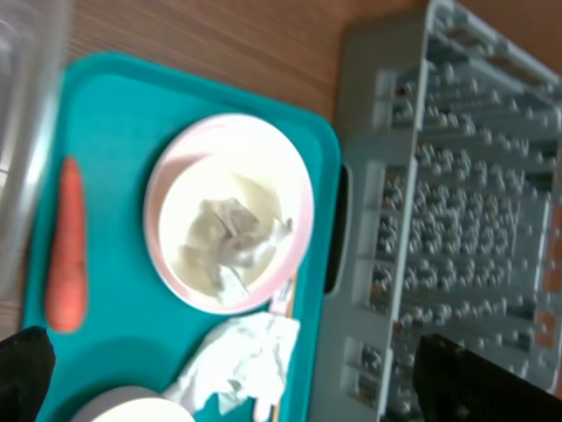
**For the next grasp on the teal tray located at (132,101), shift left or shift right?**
Left

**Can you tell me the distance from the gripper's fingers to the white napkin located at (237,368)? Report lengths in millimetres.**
Roughly 296 millimetres

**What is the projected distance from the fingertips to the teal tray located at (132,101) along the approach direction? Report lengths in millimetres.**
Roughly 254 millimetres

